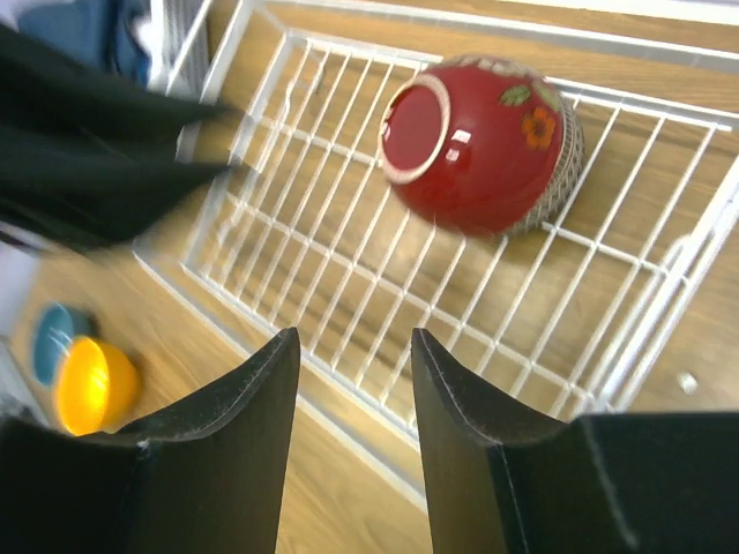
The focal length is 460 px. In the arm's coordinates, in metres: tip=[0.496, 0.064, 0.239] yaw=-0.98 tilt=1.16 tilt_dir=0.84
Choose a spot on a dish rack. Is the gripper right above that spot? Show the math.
Dish rack: pixel (562, 312)
Going straight down, the gripper lands at: (513, 361)
Gap right in the picture: about 0.038 m
Gap up in the picture: about 0.033 m
Picture right, in the arm's axes = (cos(yaw), sin(yaw)) = (cos(-0.98), sin(-0.98)) = (0.557, -0.830)
Picture up, in the arm's axes = (-sin(yaw), cos(yaw)) = (0.830, 0.557)
Move = gap right * picture right + gap up * picture up = 0.038 * (0.557, -0.830) + 0.033 * (0.830, 0.557) = (0.049, -0.013) m
New position = tip + move = (0.496, 0.064) + (0.049, -0.013) = (0.545, 0.051) m
Length of the move = sqrt(0.049^2 + (-0.013)^2) = 0.051 m
Lined up (within 0.02 m)? 0.051 >= 0.02, so no
